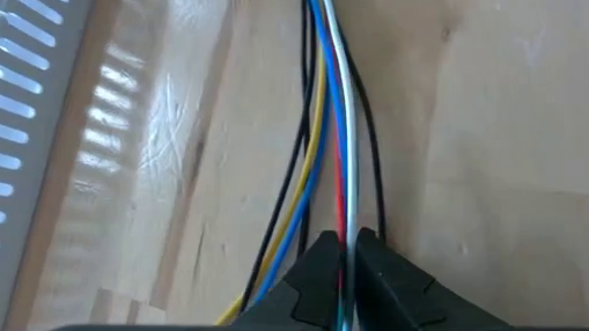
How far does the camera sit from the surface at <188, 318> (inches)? 5.6 in
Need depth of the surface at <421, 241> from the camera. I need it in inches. 4.4 in
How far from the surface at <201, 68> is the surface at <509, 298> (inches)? 6.0 in
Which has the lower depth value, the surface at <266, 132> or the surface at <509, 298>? The surface at <509, 298>
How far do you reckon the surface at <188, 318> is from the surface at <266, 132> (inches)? 3.1 in
